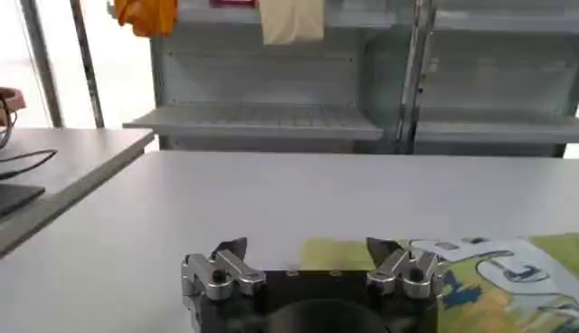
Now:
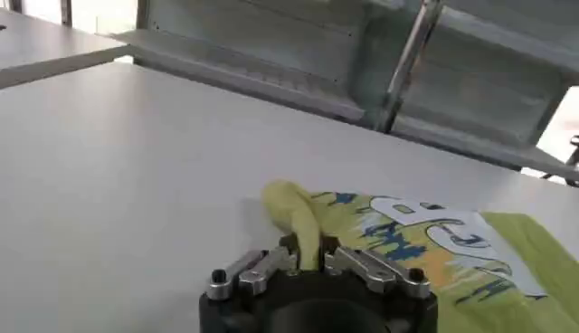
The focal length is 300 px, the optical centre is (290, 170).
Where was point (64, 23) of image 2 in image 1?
[97, 124]
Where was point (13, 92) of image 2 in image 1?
[70, 213]
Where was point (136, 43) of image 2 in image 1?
[158, 122]
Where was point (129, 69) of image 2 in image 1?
[157, 156]
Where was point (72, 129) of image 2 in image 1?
[123, 238]
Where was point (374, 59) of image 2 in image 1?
[380, 77]
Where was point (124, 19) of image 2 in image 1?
[144, 100]
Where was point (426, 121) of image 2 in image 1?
[449, 122]
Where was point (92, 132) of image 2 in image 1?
[139, 236]
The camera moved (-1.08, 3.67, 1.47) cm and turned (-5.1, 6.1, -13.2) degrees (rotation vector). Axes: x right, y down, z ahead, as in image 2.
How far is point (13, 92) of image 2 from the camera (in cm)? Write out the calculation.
Match in image 1: (70, 213)
Lens distortion: small
Without the rotation = (70, 213) rotated by (5.1, -6.1, 13.2) degrees = (16, 129)
Shift in y = 129 - 92 = 37 px
Pixels from centre = 129 - 170 = -41 px
Depth = (focal length * move down - pixels from centre * move ahead) / shift = (300 * 3.67 - (-41) * 1.47) / 37 = (1101 - (-60.27)) / 37 = 1161.27 / 37 = 31.4 cm
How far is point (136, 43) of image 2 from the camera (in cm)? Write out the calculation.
Match in image 1: (158, 122)
Lens distortion: small
Without the rotation = (158, 122) rotated by (5.1, -6.1, 13.2) degrees = (134, 56)
Shift in y = 56 - 43 = 13 px
Pixels from centre = 56 - 170 = -114 px
Depth = (focal length * move down - pixels from centre * move ahead) / shift = (300 * 3.67 - (-114) * 1.47) / 13 = (1101 - (-167.58)) / 13 = 1268.58 / 13 = 97.6 cm
